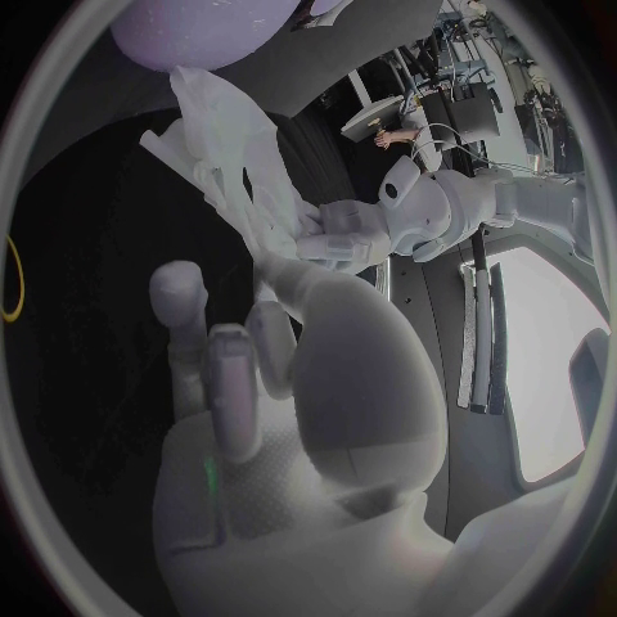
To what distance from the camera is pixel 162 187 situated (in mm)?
404

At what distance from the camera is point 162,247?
41.1cm

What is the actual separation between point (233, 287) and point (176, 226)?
0.269 metres

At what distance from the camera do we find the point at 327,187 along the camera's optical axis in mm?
1571

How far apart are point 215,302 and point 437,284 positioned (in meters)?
2.317

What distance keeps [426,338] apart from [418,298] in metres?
0.538

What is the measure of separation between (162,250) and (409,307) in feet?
7.134

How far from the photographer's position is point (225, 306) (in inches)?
22.99

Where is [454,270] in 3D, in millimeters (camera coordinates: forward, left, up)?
(1717, -1951, 385)

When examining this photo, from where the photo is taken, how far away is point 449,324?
135.5 centimetres

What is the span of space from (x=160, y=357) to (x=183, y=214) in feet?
1.240

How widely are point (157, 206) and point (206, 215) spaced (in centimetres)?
18.4

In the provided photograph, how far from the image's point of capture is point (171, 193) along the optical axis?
43.3 cm

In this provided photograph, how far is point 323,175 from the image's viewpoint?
155.2 cm

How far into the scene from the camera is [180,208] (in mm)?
462

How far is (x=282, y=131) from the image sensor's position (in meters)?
1.065

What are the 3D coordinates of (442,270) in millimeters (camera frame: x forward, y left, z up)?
(1841, -1849, 396)

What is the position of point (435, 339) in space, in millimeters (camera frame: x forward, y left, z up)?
(1362, -1256, -246)
